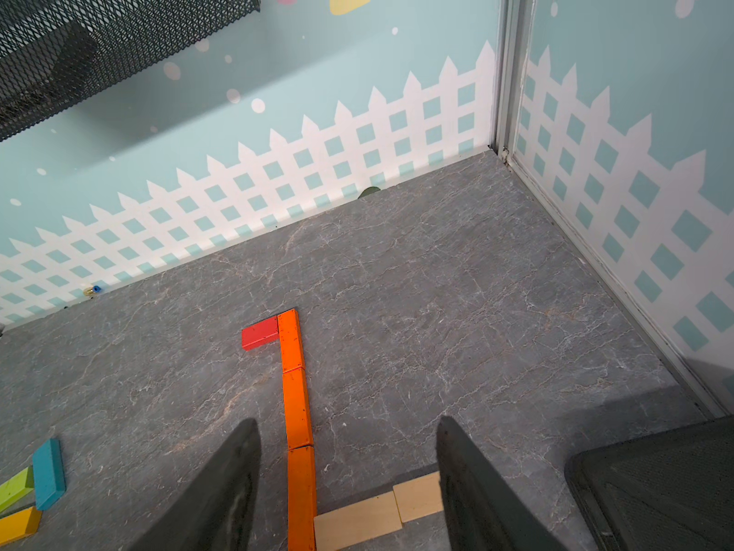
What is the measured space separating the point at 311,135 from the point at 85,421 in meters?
0.582

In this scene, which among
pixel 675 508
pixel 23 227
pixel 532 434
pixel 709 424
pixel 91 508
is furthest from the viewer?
pixel 23 227

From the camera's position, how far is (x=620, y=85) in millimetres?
338

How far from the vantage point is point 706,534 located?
0.235 m

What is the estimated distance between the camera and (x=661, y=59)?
290 millimetres

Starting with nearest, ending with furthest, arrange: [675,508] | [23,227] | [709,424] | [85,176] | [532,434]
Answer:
[675,508]
[709,424]
[532,434]
[85,176]
[23,227]

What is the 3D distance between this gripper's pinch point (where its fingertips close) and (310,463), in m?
0.315

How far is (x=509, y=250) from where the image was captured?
46.7 centimetres

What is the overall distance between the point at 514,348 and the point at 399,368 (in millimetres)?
142

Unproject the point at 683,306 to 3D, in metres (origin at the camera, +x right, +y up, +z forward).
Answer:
(0.336, -0.030, 0.350)

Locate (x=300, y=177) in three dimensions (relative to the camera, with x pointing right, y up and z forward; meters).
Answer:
(-0.130, 0.177, 0.587)

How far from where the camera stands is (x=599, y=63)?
35.4 centimetres

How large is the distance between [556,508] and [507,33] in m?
0.557

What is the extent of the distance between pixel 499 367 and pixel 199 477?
1.230 feet

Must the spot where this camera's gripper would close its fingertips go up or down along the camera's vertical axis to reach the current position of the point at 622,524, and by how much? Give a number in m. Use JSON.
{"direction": "down", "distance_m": 0.124}

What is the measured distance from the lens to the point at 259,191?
59.1 cm

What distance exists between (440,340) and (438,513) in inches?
6.89

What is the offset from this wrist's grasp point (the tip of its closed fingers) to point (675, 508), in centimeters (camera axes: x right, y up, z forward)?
(23.1, -11.1, 14.8)

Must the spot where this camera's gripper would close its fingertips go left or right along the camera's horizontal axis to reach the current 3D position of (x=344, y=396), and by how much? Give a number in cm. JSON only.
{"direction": "left", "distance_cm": 2.6}

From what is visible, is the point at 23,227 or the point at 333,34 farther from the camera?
the point at 23,227

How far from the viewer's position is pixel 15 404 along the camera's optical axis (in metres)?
0.535

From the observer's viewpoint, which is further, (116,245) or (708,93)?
(116,245)

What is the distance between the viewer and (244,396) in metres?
0.440

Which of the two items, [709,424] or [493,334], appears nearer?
[709,424]

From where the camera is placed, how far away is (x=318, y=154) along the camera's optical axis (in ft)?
1.833

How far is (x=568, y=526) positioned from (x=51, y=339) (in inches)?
35.56

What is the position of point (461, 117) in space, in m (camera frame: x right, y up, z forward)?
(0.171, 0.269, 0.566)
